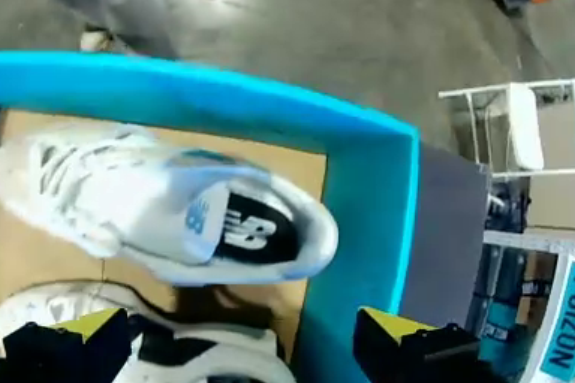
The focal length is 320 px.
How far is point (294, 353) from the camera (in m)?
0.318
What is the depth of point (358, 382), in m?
0.204
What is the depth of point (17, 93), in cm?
19.8
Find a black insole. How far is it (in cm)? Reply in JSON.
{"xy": [261, 234], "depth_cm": 26.3}
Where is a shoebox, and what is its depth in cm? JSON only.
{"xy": [111, 92], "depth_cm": 19.5}
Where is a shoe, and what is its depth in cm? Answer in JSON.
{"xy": [201, 217], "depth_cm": 19.9}
